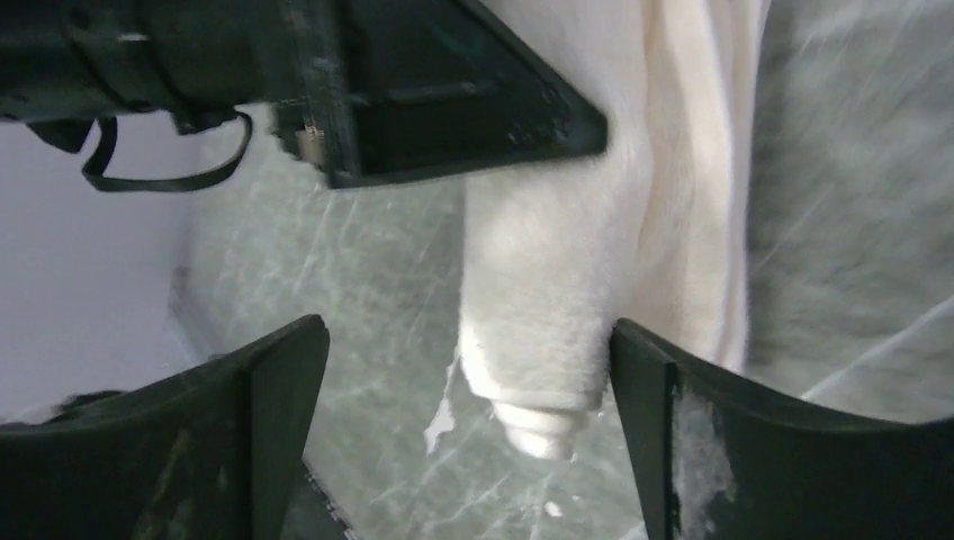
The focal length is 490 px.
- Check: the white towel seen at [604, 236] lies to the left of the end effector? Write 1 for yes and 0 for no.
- 0
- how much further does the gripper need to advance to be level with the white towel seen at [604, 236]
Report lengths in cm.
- approximately 2 centimetres
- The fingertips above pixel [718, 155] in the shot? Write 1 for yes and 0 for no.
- 0
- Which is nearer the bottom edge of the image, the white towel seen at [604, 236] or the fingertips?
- the fingertips
